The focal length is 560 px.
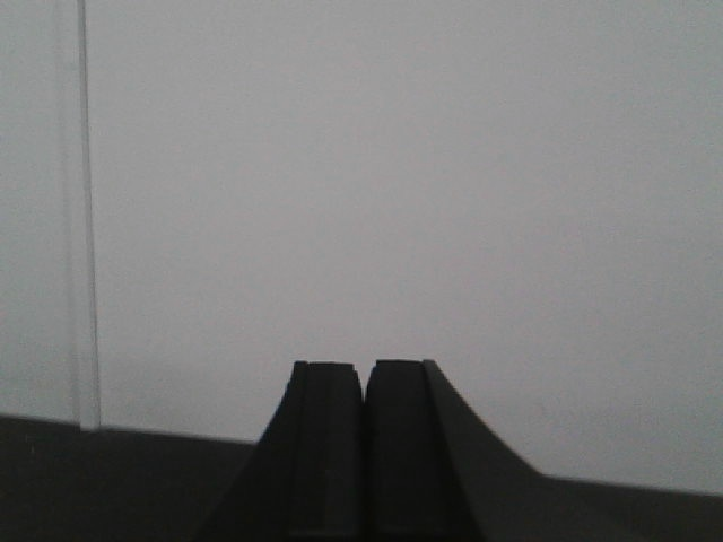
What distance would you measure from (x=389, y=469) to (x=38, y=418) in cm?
98.0

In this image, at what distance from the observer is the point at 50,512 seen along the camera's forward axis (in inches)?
27.37

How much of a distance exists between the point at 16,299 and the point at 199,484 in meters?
0.398

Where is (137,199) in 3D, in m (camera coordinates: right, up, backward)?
(-0.318, 0.075, -0.799)

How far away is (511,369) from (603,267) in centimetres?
18.9

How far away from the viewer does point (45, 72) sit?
780mm

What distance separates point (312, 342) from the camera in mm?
815

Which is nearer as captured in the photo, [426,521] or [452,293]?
[426,521]

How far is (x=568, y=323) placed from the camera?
767 millimetres

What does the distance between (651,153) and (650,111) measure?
5.2cm

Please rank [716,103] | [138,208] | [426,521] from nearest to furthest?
[426,521], [716,103], [138,208]

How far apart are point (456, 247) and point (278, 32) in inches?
14.72

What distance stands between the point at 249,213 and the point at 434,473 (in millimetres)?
730

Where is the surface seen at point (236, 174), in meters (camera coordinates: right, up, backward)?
(-0.172, 0.109, -0.778)

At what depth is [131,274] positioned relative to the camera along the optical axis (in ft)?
2.699

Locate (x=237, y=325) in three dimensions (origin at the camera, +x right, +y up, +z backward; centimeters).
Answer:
(-18.0, -10.9, -82.2)

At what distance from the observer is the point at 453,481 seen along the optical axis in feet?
0.249

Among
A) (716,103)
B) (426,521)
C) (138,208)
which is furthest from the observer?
(138,208)

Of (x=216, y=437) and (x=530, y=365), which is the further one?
(x=216, y=437)

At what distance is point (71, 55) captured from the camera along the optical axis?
0.776 meters

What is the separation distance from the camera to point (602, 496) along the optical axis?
0.764 meters

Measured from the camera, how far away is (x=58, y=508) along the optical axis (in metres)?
0.700

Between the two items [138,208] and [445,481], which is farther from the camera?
[138,208]
